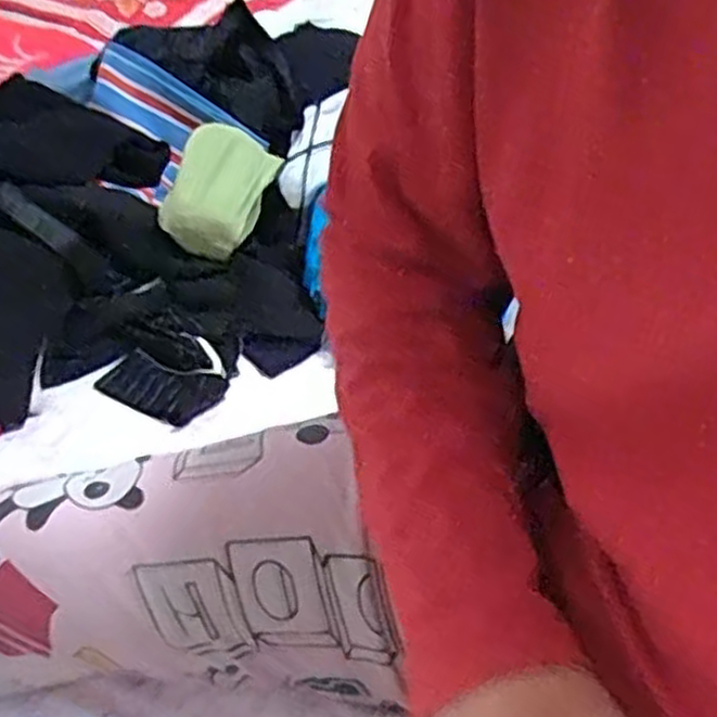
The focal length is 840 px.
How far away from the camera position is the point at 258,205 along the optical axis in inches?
32.60

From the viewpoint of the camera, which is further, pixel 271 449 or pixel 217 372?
pixel 217 372

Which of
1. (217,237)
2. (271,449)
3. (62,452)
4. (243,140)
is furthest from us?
(243,140)

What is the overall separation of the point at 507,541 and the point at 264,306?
0.470 m

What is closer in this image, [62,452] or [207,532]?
[207,532]

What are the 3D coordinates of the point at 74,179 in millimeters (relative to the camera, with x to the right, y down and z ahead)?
(-256, -161, 763)

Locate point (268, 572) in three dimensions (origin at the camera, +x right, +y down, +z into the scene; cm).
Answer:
(-4.8, 11.3, 44.4)

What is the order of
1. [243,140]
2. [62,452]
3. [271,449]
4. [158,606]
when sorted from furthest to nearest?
[243,140]
[62,452]
[271,449]
[158,606]

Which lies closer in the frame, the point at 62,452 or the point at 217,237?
the point at 62,452

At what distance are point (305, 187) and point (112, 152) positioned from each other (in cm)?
18.4

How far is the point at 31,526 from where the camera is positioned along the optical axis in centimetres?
44.1

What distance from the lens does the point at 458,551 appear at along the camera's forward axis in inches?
13.24

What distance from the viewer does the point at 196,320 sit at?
2.473 feet

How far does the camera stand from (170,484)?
46.3 cm

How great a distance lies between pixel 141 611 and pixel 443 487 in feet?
0.643

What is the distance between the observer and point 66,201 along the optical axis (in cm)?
75.3

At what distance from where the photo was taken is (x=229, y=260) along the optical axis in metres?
0.771

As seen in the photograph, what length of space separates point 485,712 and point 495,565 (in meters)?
0.059

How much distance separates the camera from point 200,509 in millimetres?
456

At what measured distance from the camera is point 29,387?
28.24 inches

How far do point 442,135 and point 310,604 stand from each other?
256 mm

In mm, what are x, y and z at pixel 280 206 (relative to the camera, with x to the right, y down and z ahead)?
(-76, -147, 821)

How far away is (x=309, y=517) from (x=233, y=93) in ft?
1.808
